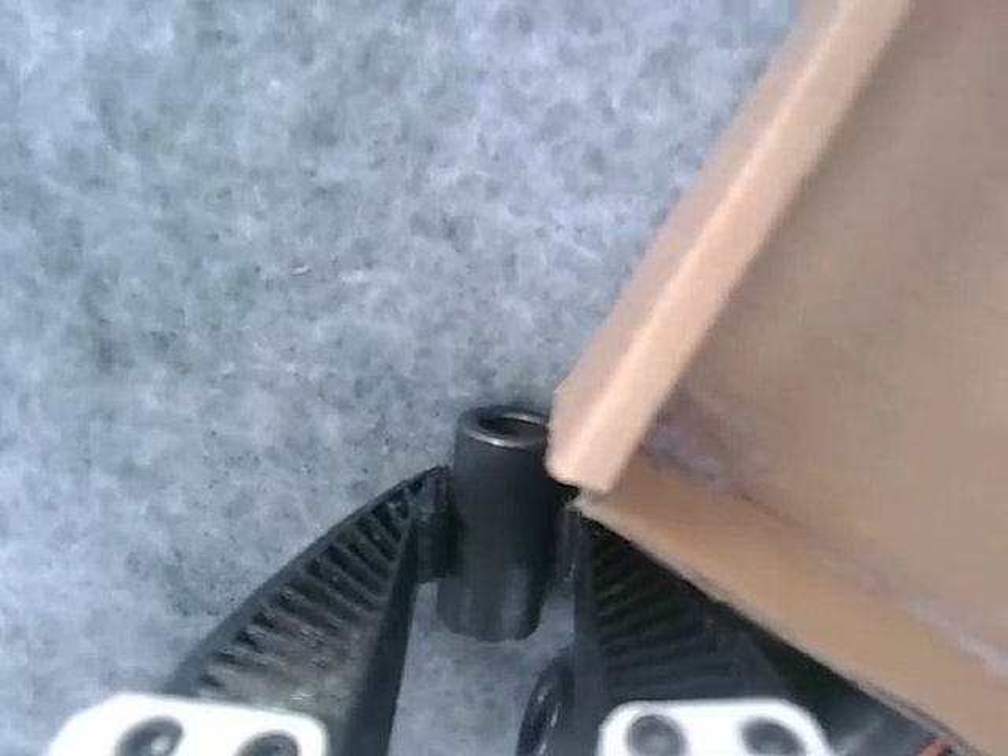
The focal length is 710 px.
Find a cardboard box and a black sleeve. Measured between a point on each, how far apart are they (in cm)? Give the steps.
Cardboard box: at (788, 333), depth ~ 13.4 cm
Black sleeve: at (496, 544), depth ~ 12.4 cm
Offset across the image ~ 6.6 cm
Depth offset = 13.4 - 12.4 = 1.0 cm
Straight-line distance = sqrt(offset across the image**2 + depth offset**2) = sqrt(6.6**2 + 1.0**2) = 6.7 cm
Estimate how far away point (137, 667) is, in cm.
16.6
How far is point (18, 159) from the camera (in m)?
0.14
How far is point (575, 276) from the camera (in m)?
0.14
